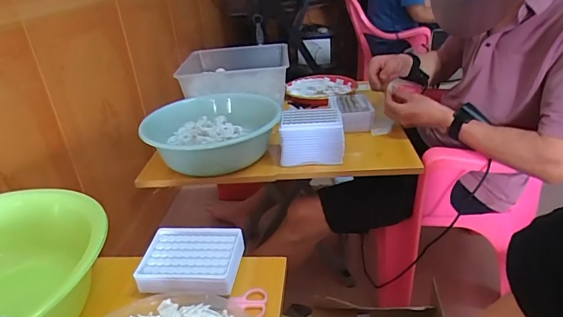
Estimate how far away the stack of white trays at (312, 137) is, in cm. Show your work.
Edge pixels: (280, 137), (344, 137)
Real size: about 13.5 cm
Apparent size = 344 - 280 = 64 px
Focal length: about 400 px
Distance = focal length * real size / apparent size = 400 * 13.5 / 64 = 84.4 cm
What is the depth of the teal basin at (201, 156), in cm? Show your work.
Edge pixels: (138, 136), (280, 116)
Real size: about 31.3 cm
Apparent size = sqrt((280 - 138)^2 + (136 - 116)^2) = 143 px
Distance = focal length * real size / apparent size = 400 * 31.3 / 143 = 87.6 cm
